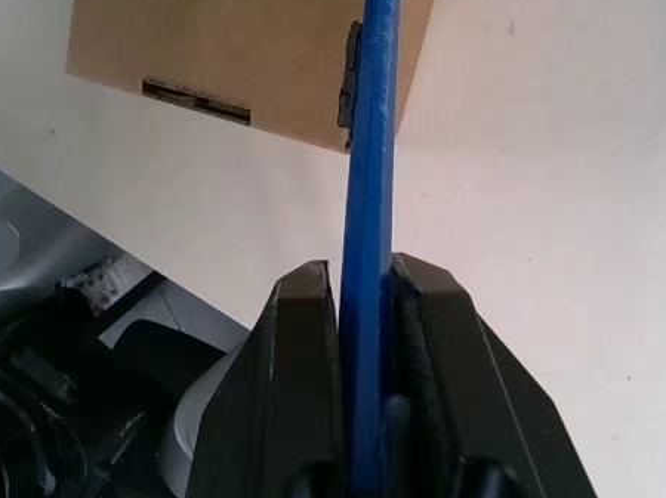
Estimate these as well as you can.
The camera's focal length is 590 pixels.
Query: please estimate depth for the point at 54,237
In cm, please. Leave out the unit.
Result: 44.2
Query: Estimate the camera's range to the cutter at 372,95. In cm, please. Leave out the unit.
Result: 8.8
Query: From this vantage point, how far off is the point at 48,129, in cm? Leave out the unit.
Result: 27.0
